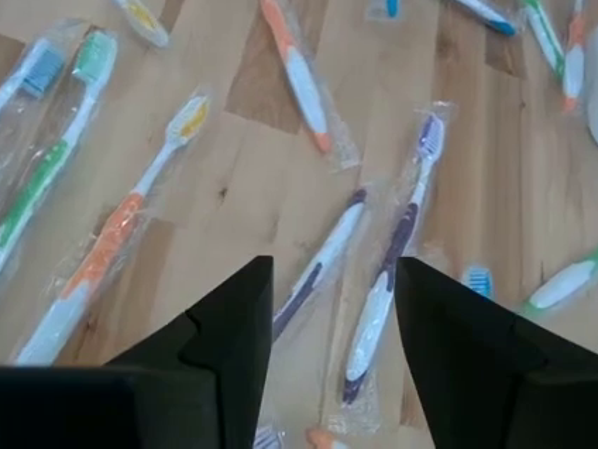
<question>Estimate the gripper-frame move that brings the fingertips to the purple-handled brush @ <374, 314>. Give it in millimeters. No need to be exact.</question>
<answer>right: 34 mm; down: 91 mm; forward: 115 mm</answer>
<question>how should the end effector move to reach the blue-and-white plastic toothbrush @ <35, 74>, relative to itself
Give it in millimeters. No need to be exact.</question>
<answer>left: 143 mm; up: 33 mm; forward: 145 mm</answer>
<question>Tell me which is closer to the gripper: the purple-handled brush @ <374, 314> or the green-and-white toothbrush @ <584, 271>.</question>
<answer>the purple-handled brush</answer>
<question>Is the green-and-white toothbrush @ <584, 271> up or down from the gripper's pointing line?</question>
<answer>down</answer>
